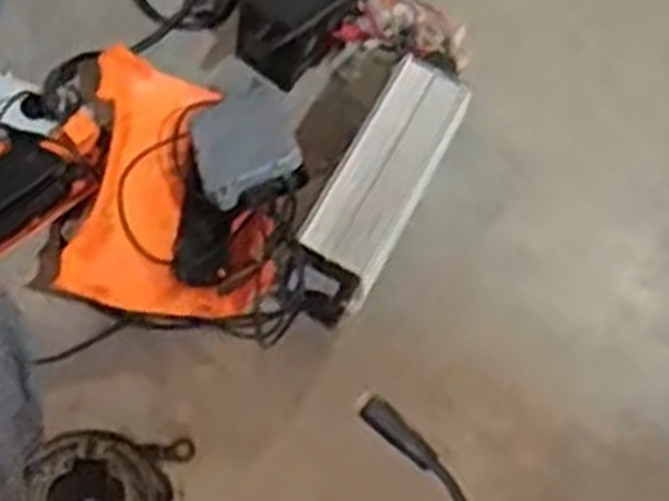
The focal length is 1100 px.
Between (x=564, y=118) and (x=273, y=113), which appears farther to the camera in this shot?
(x=564, y=118)

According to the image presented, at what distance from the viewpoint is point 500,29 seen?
3.587 ft

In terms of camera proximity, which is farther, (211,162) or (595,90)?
(595,90)

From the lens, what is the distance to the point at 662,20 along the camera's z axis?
44.45 inches

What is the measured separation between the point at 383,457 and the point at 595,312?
23.4 cm

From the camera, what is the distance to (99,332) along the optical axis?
926 millimetres

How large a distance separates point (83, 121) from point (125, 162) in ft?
0.17

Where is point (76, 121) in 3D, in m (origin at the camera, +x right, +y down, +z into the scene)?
(-0.226, -0.113, 0.946)

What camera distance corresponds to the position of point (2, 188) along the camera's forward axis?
2.962ft

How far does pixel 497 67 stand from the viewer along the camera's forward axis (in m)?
1.07

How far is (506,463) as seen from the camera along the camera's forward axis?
3.088ft

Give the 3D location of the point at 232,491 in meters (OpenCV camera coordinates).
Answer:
(-0.083, 0.193, 0.893)

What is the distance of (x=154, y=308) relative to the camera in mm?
921

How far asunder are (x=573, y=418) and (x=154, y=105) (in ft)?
1.48

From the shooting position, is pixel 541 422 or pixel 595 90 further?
pixel 595 90

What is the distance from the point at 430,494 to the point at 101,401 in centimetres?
28.3

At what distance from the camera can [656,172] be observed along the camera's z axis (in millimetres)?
1060

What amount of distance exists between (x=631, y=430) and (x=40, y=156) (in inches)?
21.68

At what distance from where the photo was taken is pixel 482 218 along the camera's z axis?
1.01 metres

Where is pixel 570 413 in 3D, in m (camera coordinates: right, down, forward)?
(0.199, 0.137, 0.970)

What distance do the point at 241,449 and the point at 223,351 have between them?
0.08 m
